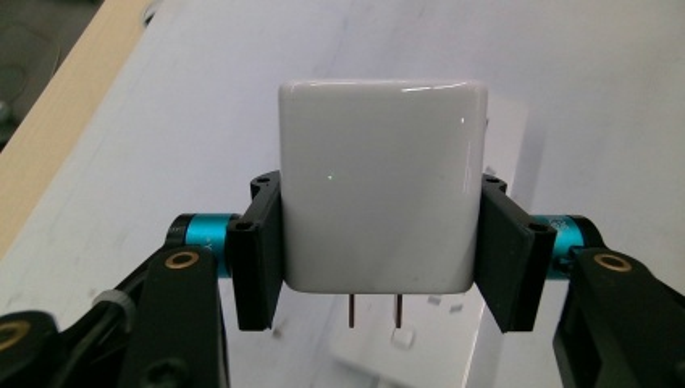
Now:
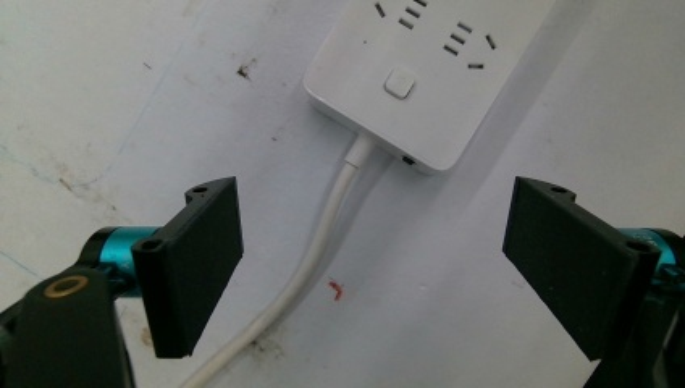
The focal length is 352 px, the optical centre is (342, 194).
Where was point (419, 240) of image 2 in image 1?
out of view
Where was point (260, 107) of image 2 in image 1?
[290, 369]
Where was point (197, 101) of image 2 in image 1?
[238, 374]
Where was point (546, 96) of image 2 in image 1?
hidden
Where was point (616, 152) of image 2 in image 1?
hidden
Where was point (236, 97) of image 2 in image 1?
[269, 365]
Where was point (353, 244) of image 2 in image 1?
out of view
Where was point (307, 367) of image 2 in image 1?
out of view
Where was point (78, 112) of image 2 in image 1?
out of view
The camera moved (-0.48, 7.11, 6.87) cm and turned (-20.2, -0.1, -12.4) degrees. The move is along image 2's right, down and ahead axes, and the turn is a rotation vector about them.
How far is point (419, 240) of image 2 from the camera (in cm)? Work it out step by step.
Match in image 1: out of view, so can't triangulate
Depth by eye ≈ 19.8 cm
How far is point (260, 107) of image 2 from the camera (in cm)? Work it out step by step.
Match in image 1: (290, 369)
Lens distortion: small
Without the rotation = (290, 369) rotated by (20.2, 0.1, 12.4) degrees = (275, 220)
Disparity in y = 220 - 107 = 113 px
Pixels from centre = 220 - 194 = 26 px
Depth = (focal length · move down - pixels from centre · move ahead) / disparity = (352 · 7.11 - 26 · 6.87) / 113 = (2502.72 - 178.62) / 113 = 2324.1 / 113 = 20.6 cm
